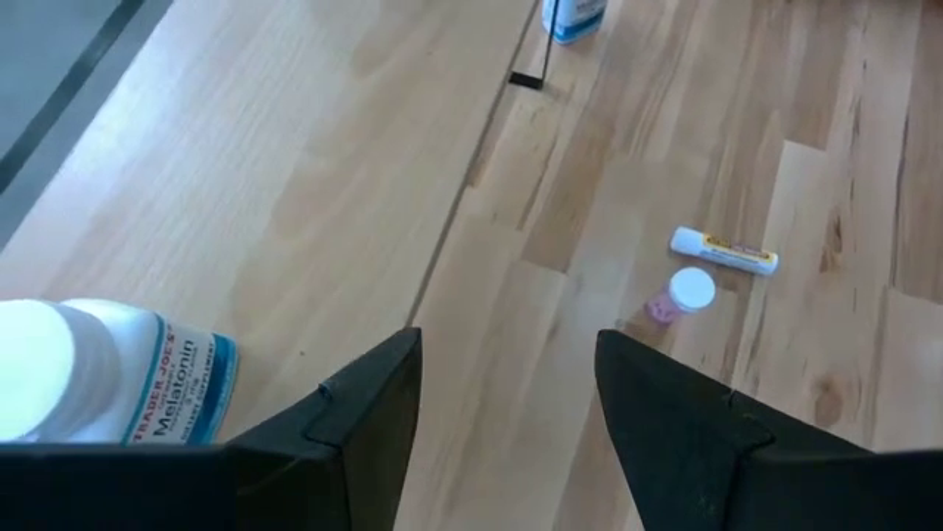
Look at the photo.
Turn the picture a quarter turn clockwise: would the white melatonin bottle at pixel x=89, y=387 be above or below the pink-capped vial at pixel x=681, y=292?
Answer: above
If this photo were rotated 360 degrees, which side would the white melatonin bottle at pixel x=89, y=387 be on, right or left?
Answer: left
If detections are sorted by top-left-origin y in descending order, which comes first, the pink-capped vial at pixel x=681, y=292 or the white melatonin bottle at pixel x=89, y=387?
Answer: the white melatonin bottle
